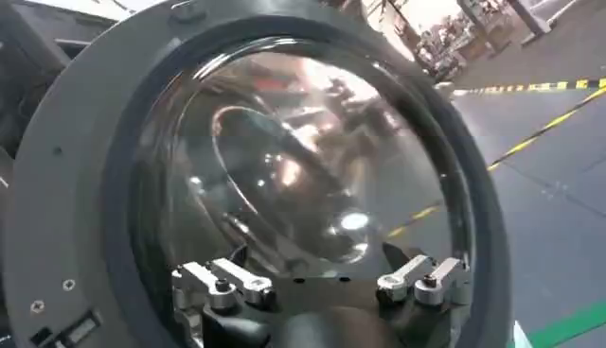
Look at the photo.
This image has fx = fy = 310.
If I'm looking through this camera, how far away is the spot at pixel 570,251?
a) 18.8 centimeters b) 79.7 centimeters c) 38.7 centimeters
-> b
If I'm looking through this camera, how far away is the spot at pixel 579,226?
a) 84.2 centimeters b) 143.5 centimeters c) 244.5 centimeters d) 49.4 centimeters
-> a
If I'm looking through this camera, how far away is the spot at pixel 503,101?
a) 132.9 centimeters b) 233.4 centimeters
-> b
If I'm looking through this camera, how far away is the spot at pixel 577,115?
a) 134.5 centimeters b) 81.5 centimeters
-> a
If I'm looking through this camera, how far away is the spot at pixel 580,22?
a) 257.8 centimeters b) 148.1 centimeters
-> a
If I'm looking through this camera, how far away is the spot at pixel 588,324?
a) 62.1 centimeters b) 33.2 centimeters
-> a
